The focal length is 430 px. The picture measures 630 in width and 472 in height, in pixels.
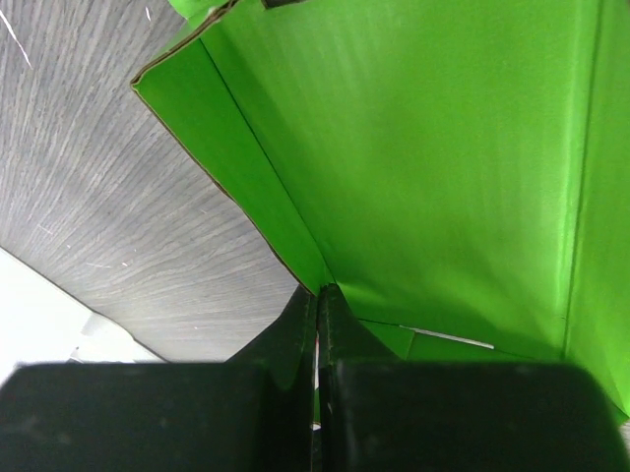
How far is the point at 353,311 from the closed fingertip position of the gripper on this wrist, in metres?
0.024

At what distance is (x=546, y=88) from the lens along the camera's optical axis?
0.075m

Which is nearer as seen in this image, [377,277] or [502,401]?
[502,401]

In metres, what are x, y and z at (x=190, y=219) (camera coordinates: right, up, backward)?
(-0.051, 0.007, -0.175)

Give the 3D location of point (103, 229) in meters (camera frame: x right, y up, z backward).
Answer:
(-0.115, 0.003, -0.233)

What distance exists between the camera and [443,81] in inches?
3.29

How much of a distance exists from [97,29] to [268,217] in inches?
2.61

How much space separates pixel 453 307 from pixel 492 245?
0.034m

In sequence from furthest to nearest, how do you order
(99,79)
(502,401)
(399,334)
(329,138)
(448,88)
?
(399,334) > (99,79) > (329,138) > (448,88) > (502,401)

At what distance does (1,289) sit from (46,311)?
16.3 centimetres

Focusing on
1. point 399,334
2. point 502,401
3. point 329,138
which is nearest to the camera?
point 502,401

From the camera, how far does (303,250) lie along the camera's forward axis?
5.37 inches

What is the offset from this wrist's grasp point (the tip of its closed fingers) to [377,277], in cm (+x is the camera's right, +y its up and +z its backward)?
(2.1, 0.5, 0.3)

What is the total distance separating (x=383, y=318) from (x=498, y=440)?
0.135m

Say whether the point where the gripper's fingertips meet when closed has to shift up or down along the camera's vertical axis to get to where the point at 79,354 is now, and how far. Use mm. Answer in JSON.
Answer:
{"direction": "down", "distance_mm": 99}

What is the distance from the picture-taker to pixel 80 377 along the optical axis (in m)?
0.034

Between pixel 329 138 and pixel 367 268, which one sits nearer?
pixel 329 138

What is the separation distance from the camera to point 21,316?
20.82 inches

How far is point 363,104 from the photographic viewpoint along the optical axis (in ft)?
0.316

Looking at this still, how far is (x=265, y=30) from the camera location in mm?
91

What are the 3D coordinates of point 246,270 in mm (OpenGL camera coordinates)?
(-30, -16, -190)

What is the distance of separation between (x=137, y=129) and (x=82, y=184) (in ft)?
0.248

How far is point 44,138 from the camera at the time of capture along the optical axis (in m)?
0.177

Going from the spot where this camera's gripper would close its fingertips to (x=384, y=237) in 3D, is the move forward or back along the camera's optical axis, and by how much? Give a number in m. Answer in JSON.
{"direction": "back", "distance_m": 0.019}

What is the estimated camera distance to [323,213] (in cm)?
13.2

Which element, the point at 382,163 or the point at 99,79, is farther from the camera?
the point at 99,79
